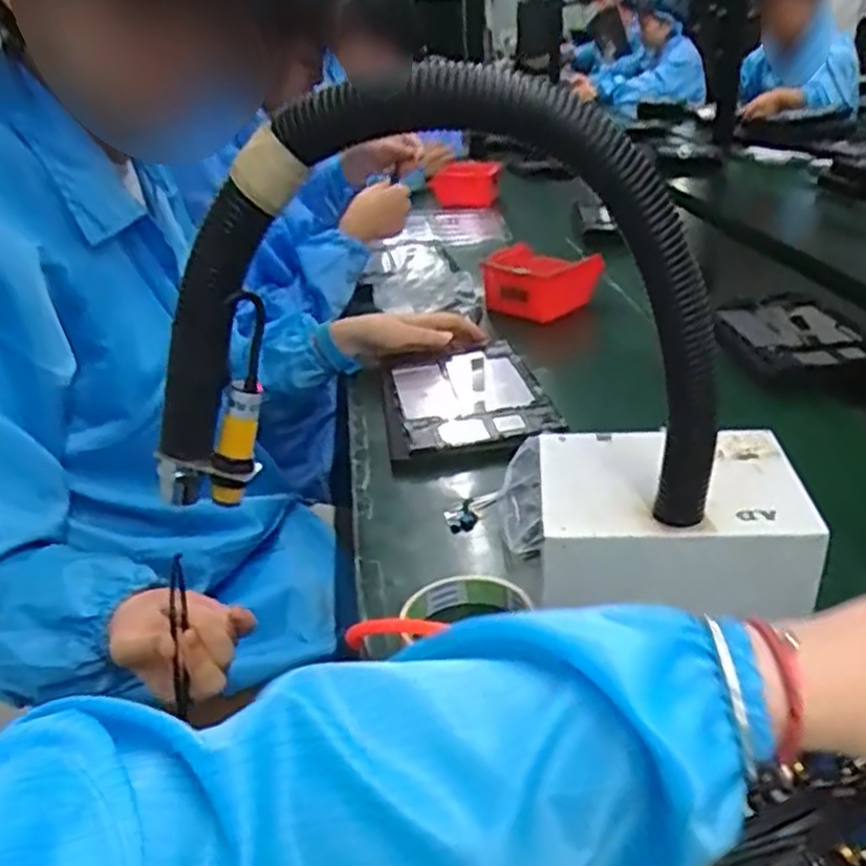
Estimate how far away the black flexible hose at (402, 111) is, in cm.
38.2
